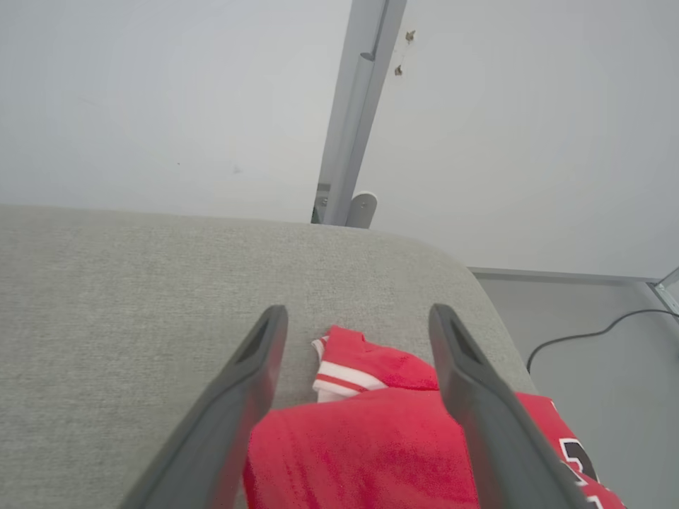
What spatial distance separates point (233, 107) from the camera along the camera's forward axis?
0.41 metres

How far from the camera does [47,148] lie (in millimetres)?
386

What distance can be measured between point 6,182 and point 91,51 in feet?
0.65

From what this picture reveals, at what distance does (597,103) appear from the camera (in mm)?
534

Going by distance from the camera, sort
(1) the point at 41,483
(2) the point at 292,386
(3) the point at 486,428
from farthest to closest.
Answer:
(2) the point at 292,386 → (1) the point at 41,483 → (3) the point at 486,428

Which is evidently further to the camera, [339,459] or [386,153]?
[386,153]

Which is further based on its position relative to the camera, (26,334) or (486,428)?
(26,334)

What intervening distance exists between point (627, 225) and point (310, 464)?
0.90 meters

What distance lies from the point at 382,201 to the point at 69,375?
18.99 inches

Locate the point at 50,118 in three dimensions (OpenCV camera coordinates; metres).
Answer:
(-0.308, -0.145, 0.366)

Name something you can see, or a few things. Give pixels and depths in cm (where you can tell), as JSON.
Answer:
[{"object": "garment", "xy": [356, 439], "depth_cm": 17.2}, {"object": "vertical post", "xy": [353, 121], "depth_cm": 47.5}, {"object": "black cable", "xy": [604, 331]}]

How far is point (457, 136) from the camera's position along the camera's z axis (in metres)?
0.53

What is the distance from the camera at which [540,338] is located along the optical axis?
0.75 m

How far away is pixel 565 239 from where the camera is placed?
0.75 meters

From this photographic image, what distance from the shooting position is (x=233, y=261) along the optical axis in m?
0.30

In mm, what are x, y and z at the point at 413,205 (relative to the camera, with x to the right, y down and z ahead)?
(133, -87, 613)

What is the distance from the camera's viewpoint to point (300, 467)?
0.15 meters

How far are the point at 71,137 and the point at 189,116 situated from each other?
0.13 metres
